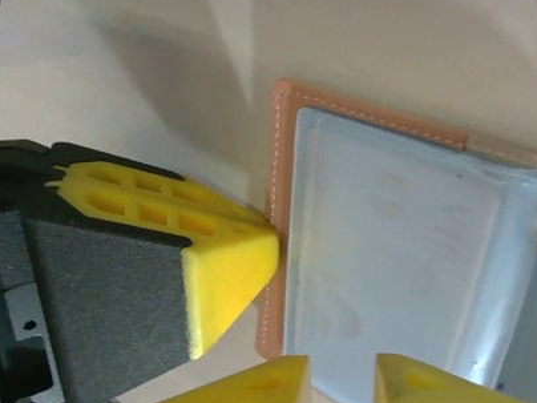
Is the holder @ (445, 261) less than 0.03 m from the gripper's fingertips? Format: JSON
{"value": false}
